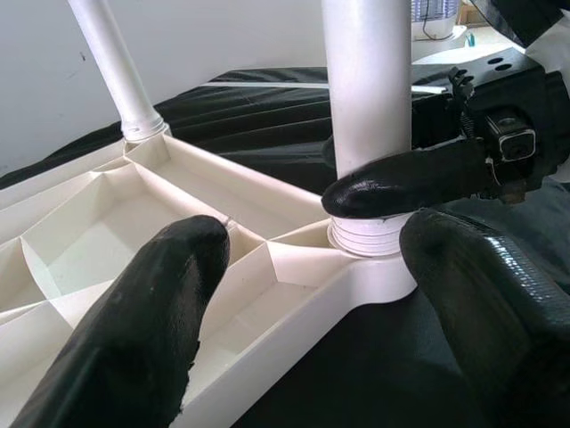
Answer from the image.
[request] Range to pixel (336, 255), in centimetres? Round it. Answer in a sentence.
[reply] Pixel (336, 255) sits about 20 cm away.
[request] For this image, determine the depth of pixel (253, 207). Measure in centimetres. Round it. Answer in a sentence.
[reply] That's 30 cm.
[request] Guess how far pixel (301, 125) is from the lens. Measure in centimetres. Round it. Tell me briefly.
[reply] Somewhere near 45 cm.
